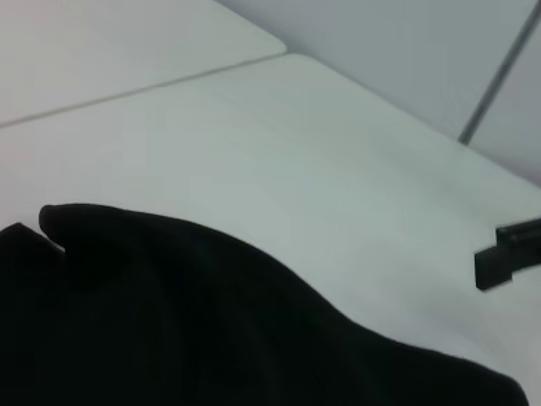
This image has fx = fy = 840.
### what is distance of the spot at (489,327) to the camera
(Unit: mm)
530 mm

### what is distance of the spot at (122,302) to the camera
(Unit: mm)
399 mm

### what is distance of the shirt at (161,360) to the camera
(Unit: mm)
377 mm

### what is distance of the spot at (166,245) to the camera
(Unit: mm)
425 mm

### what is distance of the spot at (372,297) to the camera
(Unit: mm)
504 mm

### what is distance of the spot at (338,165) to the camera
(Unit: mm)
654 mm

